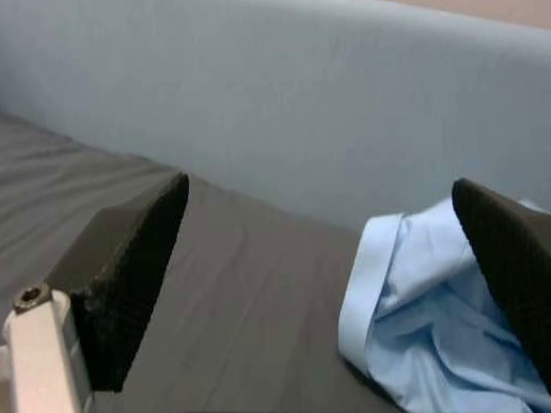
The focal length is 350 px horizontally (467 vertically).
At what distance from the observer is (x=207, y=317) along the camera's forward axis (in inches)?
17.75

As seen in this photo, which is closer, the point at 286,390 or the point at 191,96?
the point at 286,390

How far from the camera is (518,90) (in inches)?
19.91

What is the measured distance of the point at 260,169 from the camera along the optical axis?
669mm

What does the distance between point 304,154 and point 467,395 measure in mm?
385

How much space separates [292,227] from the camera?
63.6cm

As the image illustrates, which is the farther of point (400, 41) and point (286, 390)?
point (400, 41)

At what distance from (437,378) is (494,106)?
345 mm

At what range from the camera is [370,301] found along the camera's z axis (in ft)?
1.260

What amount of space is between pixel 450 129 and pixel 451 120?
0.039 ft

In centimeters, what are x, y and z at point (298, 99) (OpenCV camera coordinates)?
(4.1, -14.3, 61.0)

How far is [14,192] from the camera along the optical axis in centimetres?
59.3

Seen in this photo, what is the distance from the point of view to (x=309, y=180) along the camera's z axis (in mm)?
643

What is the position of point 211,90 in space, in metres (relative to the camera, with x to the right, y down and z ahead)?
(-0.119, -0.165, 0.654)

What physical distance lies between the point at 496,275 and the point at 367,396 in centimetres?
31.5

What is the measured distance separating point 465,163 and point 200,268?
442mm

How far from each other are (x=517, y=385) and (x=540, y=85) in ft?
1.145

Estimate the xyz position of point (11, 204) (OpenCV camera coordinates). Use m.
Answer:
(-0.421, -0.003, 0.568)

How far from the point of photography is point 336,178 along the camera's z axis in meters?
0.626

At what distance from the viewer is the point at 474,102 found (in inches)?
20.77
